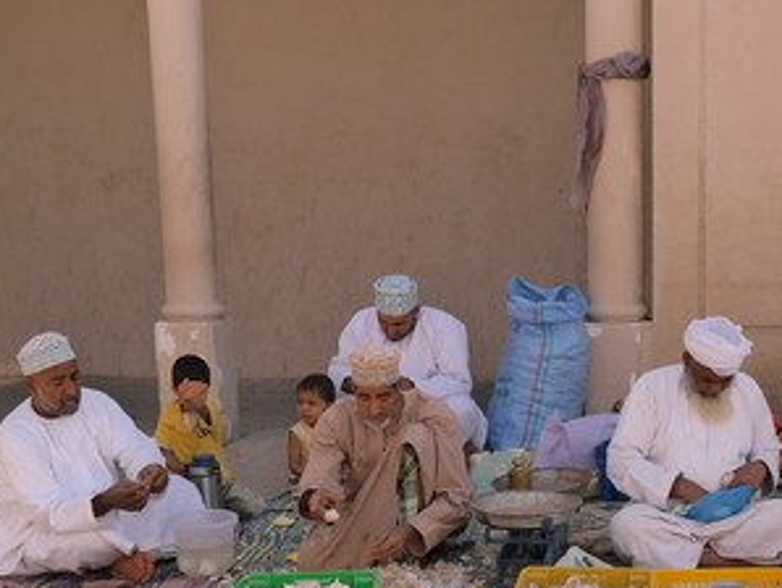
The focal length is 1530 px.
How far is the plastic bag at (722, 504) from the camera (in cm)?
607.0
